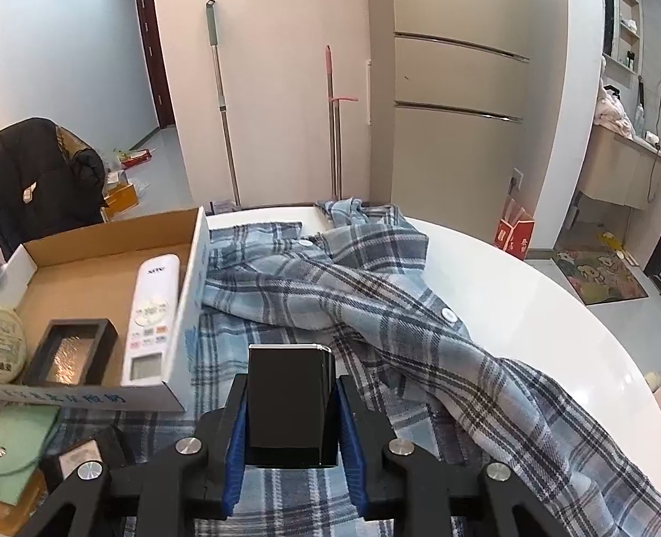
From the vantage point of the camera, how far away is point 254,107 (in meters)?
1.399

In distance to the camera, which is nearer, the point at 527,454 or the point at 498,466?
the point at 498,466

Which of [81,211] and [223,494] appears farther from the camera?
[81,211]

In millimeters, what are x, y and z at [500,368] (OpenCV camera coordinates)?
(90, 49, 151)

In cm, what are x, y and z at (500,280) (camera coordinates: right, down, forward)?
(16.6, 0.9, 29.3)

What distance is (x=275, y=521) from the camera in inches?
5.31

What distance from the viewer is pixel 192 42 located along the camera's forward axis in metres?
1.159

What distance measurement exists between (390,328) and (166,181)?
2553 mm

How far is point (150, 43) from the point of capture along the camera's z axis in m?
2.947

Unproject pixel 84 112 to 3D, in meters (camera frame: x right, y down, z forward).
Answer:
(-2.081, -1.460, 2.076)

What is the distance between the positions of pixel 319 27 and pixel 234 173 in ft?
2.771

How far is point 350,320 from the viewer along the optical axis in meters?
0.198

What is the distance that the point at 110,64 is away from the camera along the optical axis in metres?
2.361

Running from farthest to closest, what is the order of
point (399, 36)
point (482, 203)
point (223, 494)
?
point (482, 203), point (399, 36), point (223, 494)

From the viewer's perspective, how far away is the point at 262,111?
4.652 ft

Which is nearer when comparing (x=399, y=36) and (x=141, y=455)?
(x=141, y=455)

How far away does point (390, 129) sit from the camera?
1123 millimetres

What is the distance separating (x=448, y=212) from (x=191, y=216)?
1.192 meters

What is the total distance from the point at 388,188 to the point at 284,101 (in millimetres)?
641

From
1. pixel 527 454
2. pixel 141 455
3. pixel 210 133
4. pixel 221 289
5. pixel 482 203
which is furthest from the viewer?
pixel 210 133

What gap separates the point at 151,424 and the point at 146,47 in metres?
4.537

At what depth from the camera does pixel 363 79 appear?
1.354 meters

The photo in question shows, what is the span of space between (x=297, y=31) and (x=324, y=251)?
4.519 ft
